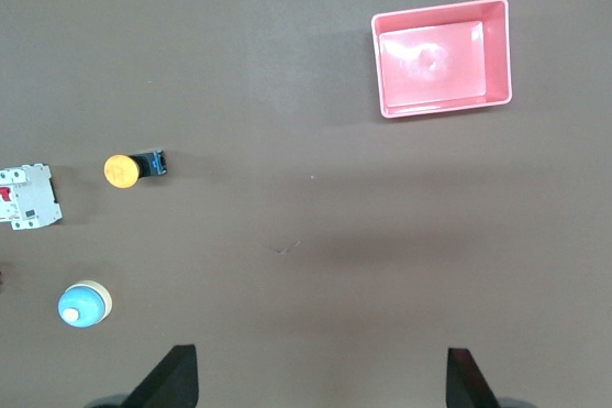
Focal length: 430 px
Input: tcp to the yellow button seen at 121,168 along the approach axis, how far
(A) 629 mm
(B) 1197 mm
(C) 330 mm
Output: (C) 330 mm
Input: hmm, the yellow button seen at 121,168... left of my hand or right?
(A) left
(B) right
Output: (A) left
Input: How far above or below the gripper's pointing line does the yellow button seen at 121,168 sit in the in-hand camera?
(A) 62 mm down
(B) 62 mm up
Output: (B) 62 mm up
